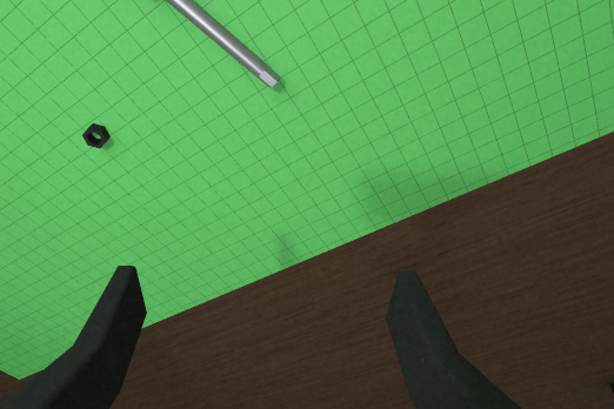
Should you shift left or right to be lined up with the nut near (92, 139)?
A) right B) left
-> B)
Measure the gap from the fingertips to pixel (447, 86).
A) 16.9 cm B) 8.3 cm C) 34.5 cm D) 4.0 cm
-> A)
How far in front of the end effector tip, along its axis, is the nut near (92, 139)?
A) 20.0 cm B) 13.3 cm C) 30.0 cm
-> B)
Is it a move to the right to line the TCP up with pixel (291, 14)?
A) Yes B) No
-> A)
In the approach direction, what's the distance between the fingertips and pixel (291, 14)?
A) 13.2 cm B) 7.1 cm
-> A)
